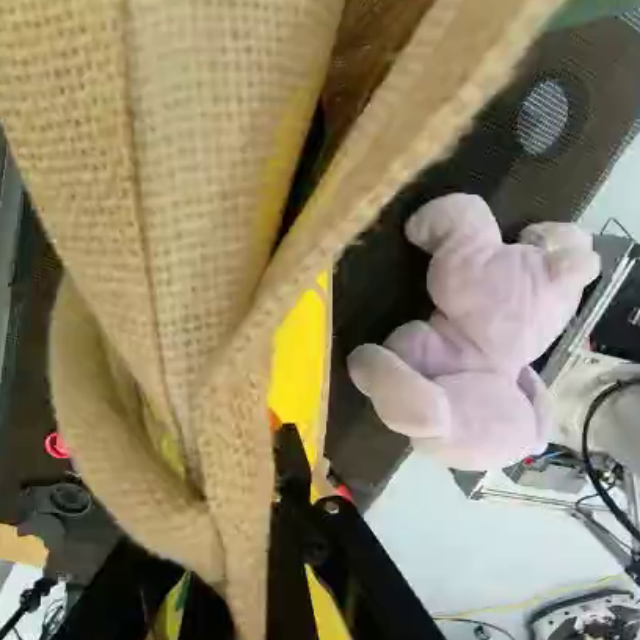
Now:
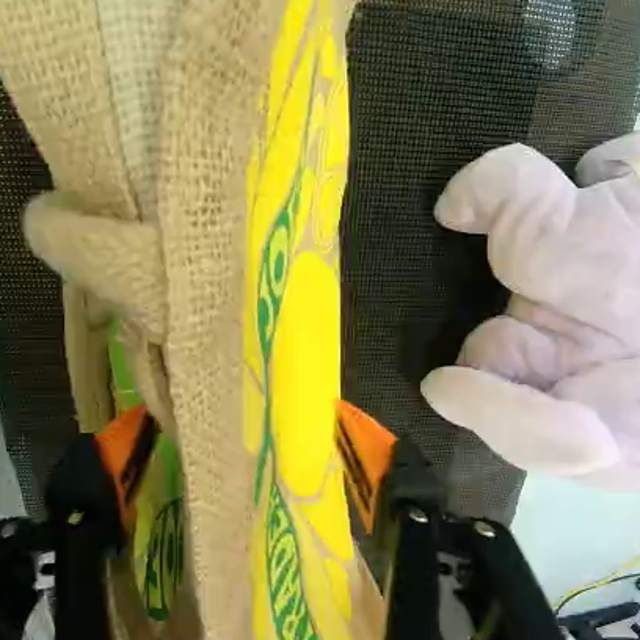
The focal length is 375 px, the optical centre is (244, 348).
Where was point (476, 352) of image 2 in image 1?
[394, 340]
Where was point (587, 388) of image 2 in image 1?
[451, 382]
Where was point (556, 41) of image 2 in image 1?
[541, 132]
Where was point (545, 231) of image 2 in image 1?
[466, 262]
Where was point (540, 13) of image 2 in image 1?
[537, 106]
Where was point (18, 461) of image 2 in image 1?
[15, 296]
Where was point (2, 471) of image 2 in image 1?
[0, 298]
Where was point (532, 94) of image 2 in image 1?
[507, 167]
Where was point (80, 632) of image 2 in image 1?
on the gripper
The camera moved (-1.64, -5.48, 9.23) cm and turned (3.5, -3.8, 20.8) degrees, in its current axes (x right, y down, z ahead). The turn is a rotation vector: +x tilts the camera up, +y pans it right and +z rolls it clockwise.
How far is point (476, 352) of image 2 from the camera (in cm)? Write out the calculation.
Match in image 1: (394, 340)
Lens distortion: small
Without the rotation = (394, 340) rotated by (-3.5, 3.8, -20.8) degrees = (414, 304)
Disparity in x = 414 - 476 = -62 px
Pixels from centre = 414 - 244 = 170 px
Depth = (focal length × move right - pixels from centre × move ahead) / disparity = (375 × (-1.64) - 170 × 9.23) / (-62) = (-615 - 1569.1) / (-62) = -2184.1 / (-62) = 35.2 cm
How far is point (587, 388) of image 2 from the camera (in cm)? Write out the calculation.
Match in image 1: (451, 382)
Lens distortion: too large to triangulate
Depth ≈ 27.5 cm
